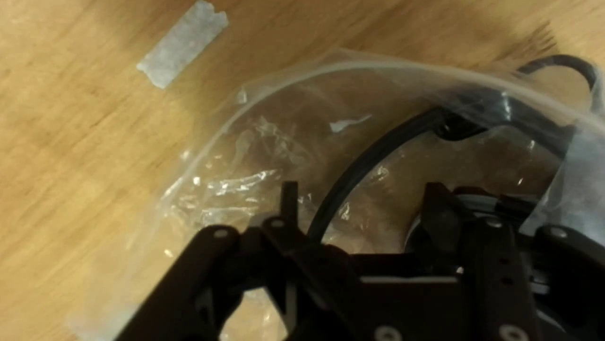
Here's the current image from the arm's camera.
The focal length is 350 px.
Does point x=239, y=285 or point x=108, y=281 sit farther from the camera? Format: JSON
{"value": "point x=108, y=281"}
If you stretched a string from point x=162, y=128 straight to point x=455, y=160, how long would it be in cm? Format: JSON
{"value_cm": 14.5}
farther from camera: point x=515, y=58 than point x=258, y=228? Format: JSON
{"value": true}
